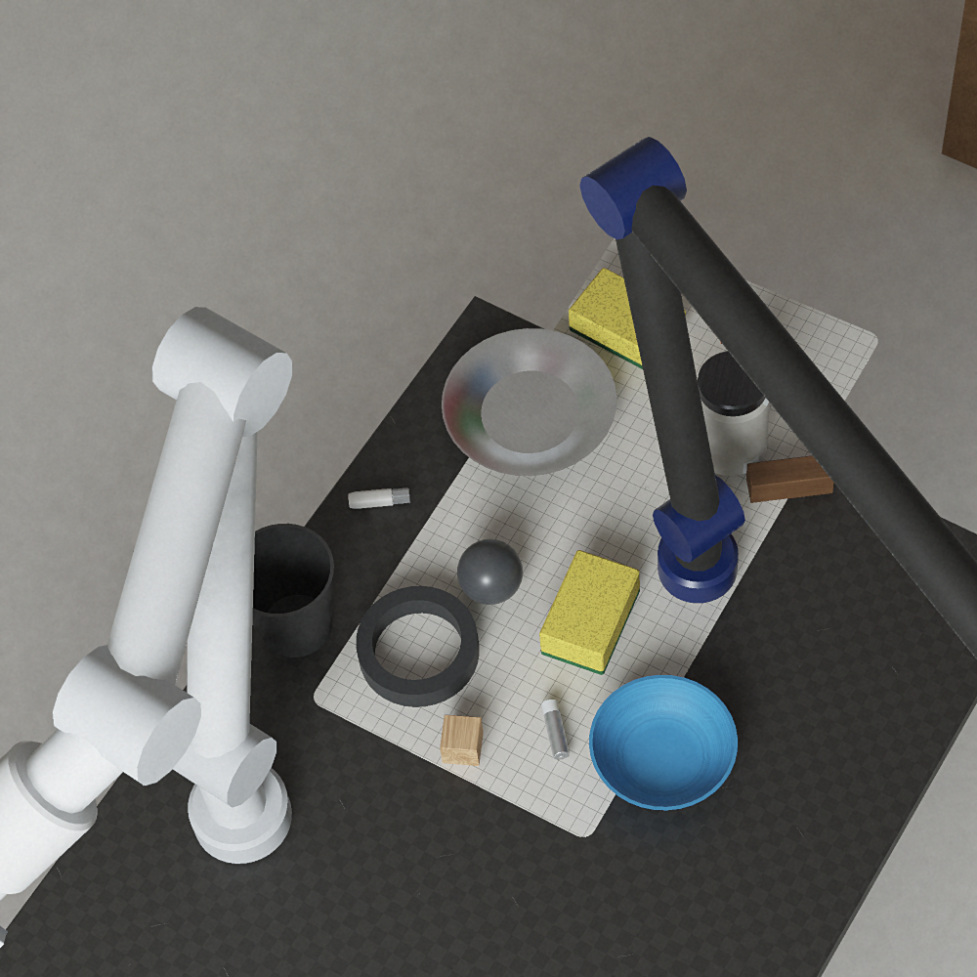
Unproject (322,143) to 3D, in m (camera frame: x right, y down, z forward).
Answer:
(-0.242, -0.505, 3.576)

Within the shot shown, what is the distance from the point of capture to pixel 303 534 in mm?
2056

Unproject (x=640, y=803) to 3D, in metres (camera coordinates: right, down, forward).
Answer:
(0.123, 0.255, 1.979)

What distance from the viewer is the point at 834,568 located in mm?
2114

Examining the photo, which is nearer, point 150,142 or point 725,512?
point 725,512

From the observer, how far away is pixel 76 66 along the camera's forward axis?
3680 millimetres

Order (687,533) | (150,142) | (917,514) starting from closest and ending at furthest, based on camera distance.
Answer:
(917,514)
(687,533)
(150,142)

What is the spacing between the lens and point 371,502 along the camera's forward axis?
216.4 cm

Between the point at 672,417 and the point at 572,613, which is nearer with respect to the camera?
the point at 672,417

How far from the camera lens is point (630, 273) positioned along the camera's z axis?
5.934ft

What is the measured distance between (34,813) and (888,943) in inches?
63.51

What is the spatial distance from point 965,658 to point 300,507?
4.493ft

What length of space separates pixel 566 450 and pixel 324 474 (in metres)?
1.144

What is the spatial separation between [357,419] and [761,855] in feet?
4.773

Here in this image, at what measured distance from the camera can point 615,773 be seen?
2.014m

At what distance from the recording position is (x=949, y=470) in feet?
10.594

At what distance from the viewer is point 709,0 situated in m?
3.671
